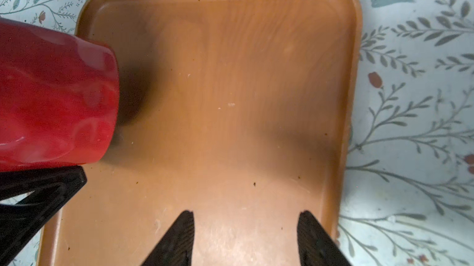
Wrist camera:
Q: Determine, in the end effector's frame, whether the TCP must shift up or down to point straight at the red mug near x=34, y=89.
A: Move up.
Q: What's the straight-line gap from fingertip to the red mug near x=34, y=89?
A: 13.1 cm away.
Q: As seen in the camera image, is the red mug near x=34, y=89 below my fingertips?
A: No.
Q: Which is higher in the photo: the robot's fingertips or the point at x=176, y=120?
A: In the photo, the point at x=176, y=120 appears higher than the robot's fingertips.
